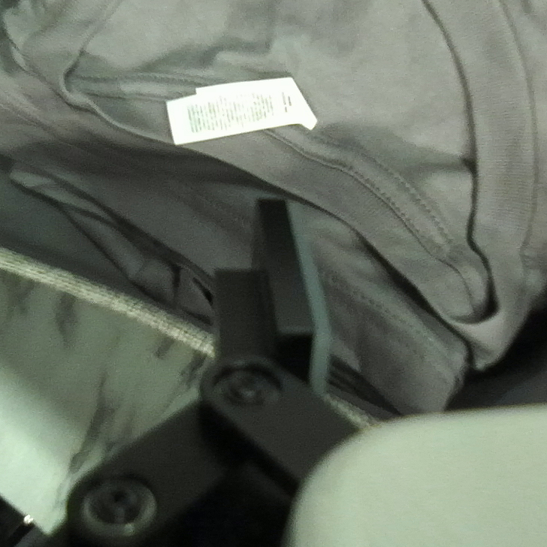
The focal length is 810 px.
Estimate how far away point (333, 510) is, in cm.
7.0
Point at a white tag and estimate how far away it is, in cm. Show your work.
Pixel: (231, 108)
Edges: (168, 118), (305, 101)
Apparent size = √((305 - 168)² + (118 - 101)²) = 138 px
Actual size ≈ 4.9 cm
Distance = focal length · actual size / apparent size = 810 · 4.9 / 138 = 28.8 cm
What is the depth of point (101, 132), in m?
0.30
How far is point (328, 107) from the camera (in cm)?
28.7
